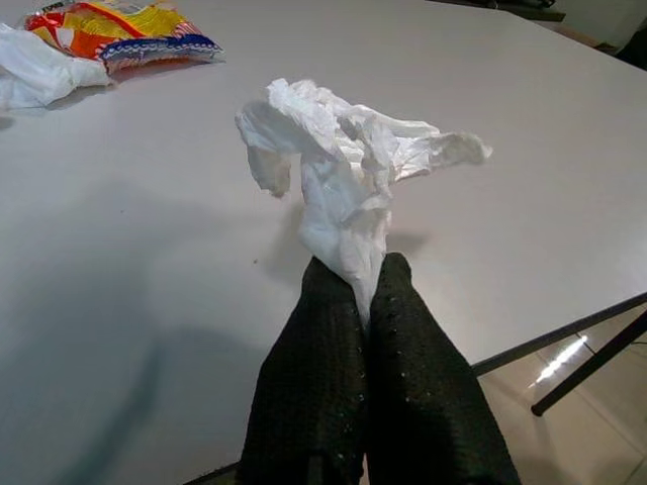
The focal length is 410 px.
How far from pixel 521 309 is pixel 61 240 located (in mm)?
225

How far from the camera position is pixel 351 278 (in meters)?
0.078

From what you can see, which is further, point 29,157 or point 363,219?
point 29,157

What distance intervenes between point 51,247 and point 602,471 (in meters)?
1.105

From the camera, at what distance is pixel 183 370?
154 mm

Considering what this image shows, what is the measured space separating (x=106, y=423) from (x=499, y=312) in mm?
177

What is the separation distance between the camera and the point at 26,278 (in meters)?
0.168

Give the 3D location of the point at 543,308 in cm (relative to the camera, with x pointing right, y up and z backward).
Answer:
(11.5, -3.8, -21.5)

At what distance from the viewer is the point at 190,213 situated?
0.697 feet

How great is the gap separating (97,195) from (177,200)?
39 millimetres

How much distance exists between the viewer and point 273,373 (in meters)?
0.062

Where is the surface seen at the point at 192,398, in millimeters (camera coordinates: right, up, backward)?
(-48, -59, -147)

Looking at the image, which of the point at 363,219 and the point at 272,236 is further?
the point at 272,236

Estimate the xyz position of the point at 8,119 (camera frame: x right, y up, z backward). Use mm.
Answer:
(-185, 68, -240)

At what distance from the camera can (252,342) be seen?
6.57 inches

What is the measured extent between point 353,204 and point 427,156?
0.144ft

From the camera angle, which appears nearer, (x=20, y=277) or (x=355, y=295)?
(x=355, y=295)

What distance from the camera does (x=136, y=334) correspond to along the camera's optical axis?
160mm

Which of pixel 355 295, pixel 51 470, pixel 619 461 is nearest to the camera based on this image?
pixel 355 295

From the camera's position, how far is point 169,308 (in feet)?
0.562

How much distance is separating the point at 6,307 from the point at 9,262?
0.024 m

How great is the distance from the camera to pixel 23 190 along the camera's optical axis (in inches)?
7.98

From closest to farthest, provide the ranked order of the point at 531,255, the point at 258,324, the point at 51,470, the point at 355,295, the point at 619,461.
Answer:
1. the point at 355,295
2. the point at 51,470
3. the point at 258,324
4. the point at 531,255
5. the point at 619,461
